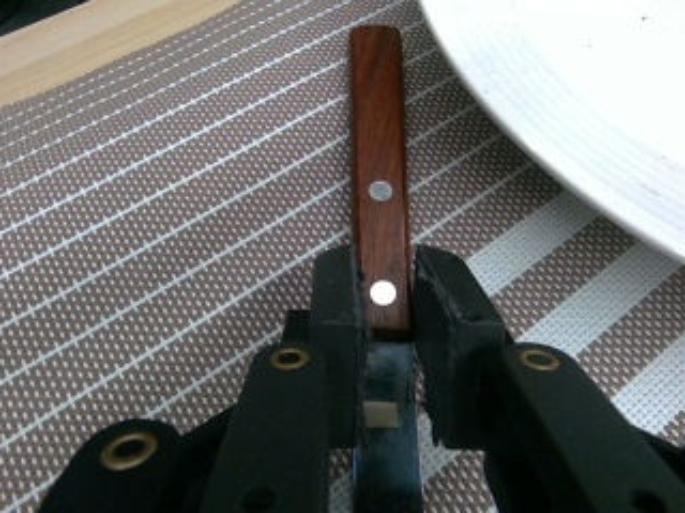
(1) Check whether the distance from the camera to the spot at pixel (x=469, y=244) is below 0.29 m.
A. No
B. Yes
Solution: B
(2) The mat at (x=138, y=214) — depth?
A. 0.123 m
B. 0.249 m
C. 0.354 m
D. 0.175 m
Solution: A
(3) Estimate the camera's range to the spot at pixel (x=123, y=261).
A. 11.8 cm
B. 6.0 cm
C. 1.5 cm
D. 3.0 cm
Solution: A
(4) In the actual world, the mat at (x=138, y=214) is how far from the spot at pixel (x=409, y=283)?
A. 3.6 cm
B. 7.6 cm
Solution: B
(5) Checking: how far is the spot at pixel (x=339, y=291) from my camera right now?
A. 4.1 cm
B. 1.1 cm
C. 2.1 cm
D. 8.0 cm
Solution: D
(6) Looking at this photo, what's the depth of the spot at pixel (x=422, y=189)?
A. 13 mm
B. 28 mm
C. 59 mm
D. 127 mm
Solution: D
